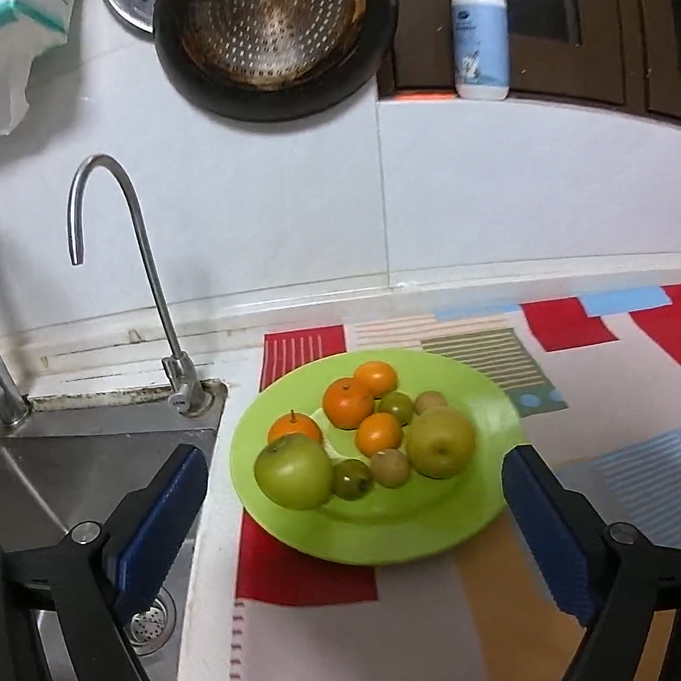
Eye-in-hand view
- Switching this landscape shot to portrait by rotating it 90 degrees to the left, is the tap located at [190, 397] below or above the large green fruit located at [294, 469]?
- Below.
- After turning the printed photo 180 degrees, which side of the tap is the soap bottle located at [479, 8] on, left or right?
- Left.
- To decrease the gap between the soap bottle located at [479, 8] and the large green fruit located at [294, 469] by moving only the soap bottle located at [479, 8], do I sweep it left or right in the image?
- Left.
